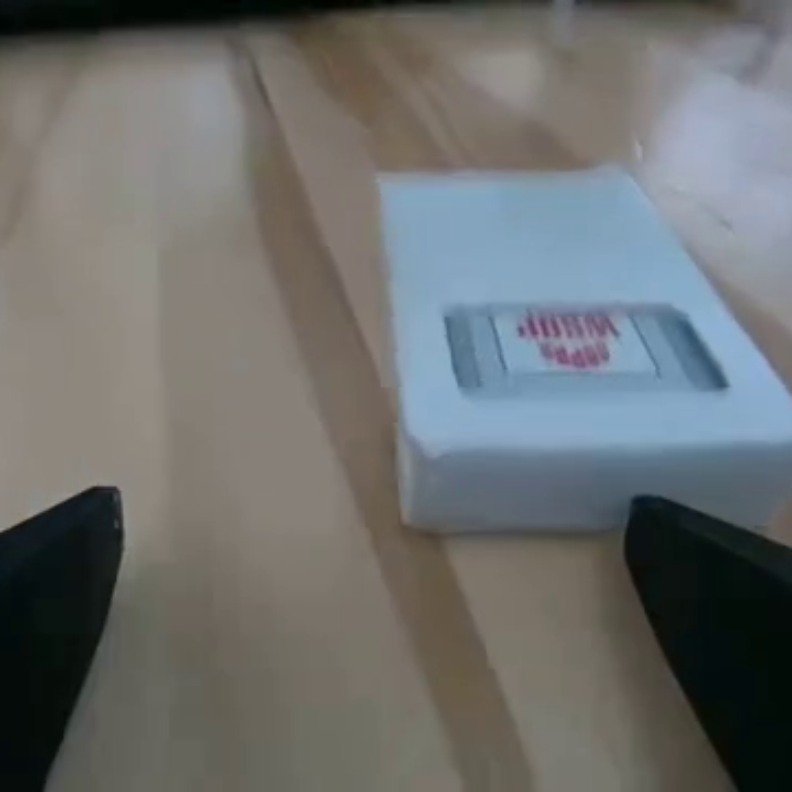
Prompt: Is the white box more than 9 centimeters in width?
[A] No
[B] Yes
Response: [A]

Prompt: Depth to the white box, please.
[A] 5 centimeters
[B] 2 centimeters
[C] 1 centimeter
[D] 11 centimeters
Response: [D]

